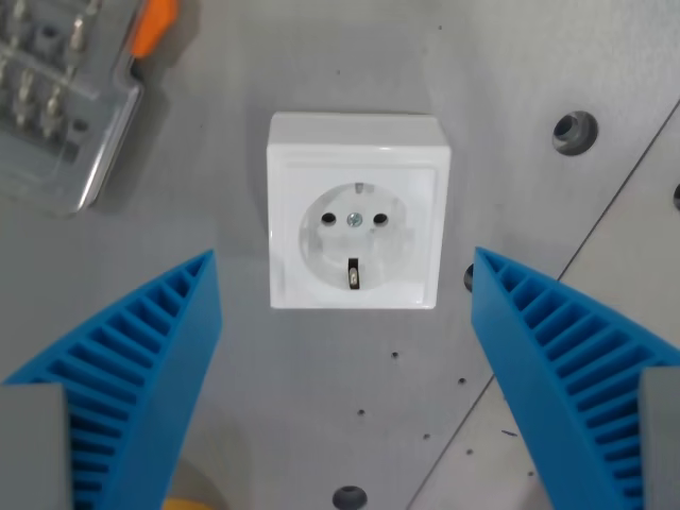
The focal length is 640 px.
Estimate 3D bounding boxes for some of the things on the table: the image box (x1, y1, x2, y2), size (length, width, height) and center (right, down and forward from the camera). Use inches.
- white power socket: [268, 114, 450, 308]; [2.4, 2.4, 2.0]; [0.2, -0.8, 9.5] in

